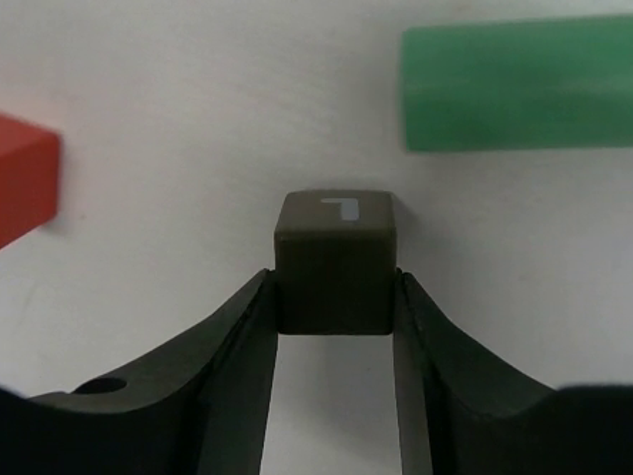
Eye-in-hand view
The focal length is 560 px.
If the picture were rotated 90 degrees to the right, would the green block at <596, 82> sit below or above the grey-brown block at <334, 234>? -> below
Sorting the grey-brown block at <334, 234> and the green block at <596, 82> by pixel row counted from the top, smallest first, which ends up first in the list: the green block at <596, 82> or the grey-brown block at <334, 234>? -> the green block
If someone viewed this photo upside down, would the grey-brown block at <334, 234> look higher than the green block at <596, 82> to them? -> yes
